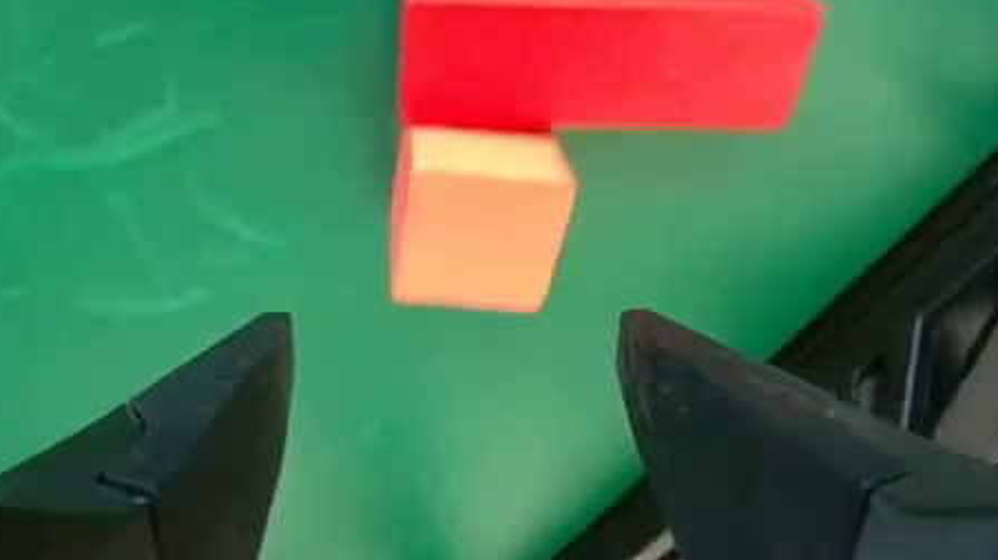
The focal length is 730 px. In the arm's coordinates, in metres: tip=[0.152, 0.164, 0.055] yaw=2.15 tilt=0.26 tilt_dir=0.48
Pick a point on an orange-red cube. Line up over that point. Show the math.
Orange-red cube: pixel (474, 220)
Going straight down, the gripper lands at: (471, 283)
Error right in the image ≈ 0.000 m
Error up in the image ≈ 0.012 m
Image right, in the arm's axes = (cos(yaw), sin(yaw)) = (cos(2.15), sin(2.15)) = (-0.547, 0.837)
Image up, in the arm's axes = (-sin(yaw), cos(yaw)) = (-0.837, -0.547)
Move = error right · image right + error up · image up = 0.000 · (-0.547, 0.837) + 0.012 · (-0.837, -0.547) = (-0.010, -0.007) m
New position = tip + move = (0.152, 0.164) + (-0.010, -0.007) = (0.142, 0.157) m
Distance to move = √((-0.010)² + (-0.007)²) = 0.012 m
Lined up before the move (within 0.02 m)? 0.012 < 0.02, so yes
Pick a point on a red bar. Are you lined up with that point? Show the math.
Red bar: pixel (609, 52)
Going straight down, the gripper lands at: (471, 283)
Error right in the image ≈ 0.023 m
Error up in the image ≈ 0.033 m
Image right, in the arm's axes = (cos(yaw), sin(yaw)) = (cos(2.15), sin(2.15)) = (-0.547, 0.837)
Image up, in the arm's axes = (-sin(yaw), cos(yaw)) = (-0.837, -0.547)
Move = error right · image right + error up · image up = 0.023 · (-0.547, 0.837) + 0.033 · (-0.837, -0.547) = (-0.040, 0.001) m
New position = tip + move = (0.152, 0.164) + (-0.040, 0.001) = (0.112, 0.165) m
Distance to move = √((-0.040)² + 0.001²) = 0.040 m
Lined up (within 0.02 m)? 0.040 ≥ 0.02, so no
